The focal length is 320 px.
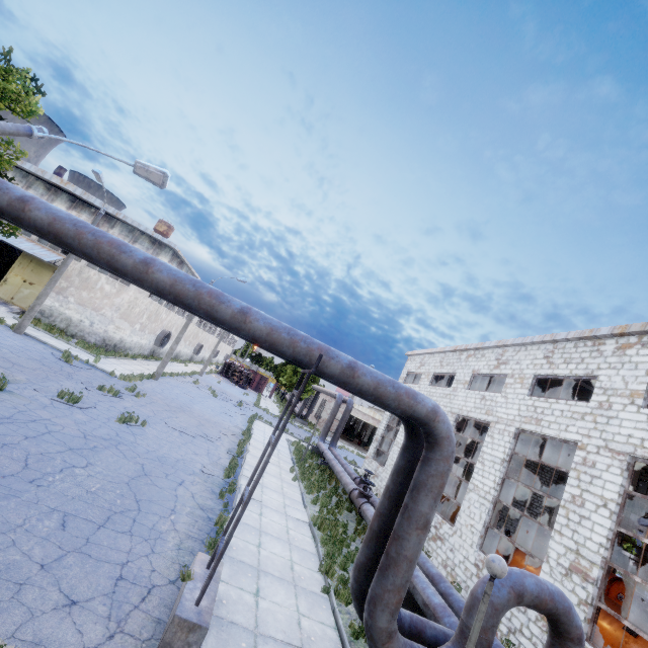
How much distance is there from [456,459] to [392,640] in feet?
84.8

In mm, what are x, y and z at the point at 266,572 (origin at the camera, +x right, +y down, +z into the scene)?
(-1432, 6221, 8109)

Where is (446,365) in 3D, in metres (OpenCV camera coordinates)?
(8.37, 2.81, 22.22)

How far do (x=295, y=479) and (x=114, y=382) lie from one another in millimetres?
11707

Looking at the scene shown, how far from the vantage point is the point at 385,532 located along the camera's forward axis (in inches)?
261

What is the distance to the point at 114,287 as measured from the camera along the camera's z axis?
25.9m

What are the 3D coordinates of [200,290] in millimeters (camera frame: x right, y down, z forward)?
(-2179, -601, 5738)

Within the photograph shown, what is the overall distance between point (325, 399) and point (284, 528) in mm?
37469

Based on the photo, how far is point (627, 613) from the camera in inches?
424

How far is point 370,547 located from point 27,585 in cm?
574

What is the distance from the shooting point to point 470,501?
47.4 ft

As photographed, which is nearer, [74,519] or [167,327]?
[74,519]

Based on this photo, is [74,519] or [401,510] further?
[74,519]

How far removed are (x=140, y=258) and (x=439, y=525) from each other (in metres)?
17.0

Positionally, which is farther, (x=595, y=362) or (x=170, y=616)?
(x=595, y=362)

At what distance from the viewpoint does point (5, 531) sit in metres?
5.68

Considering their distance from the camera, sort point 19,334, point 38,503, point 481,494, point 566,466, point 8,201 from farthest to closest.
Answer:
point 566,466
point 19,334
point 481,494
point 38,503
point 8,201

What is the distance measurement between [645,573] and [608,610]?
75.9 feet

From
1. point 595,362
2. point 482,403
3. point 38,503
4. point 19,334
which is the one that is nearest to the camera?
point 38,503

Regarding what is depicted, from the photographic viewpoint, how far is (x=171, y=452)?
41.6 feet

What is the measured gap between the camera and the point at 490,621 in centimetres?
580

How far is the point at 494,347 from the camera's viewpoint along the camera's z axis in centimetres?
1803

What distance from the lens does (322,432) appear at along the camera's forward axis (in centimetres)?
2630
